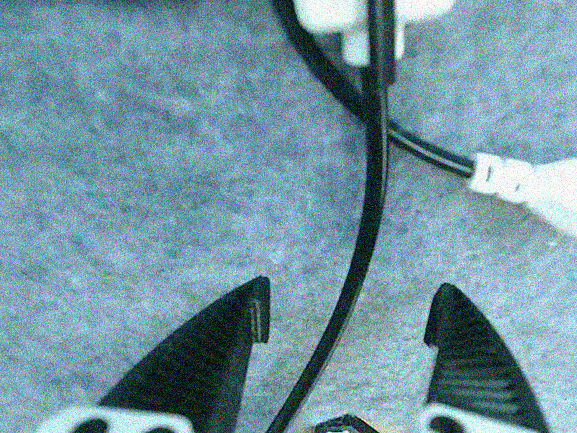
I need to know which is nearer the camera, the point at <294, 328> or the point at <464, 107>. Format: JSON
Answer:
{"estimate": "point at <464, 107>"}
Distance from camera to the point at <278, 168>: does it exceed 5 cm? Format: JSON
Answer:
{"estimate": true}
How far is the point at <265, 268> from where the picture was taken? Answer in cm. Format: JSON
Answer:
{"estimate_cm": 13.3}
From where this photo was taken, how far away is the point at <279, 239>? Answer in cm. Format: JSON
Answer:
{"estimate_cm": 12.7}
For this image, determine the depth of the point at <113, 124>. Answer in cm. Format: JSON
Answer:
{"estimate_cm": 10.7}
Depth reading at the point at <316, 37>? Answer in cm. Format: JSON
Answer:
{"estimate_cm": 9.3}
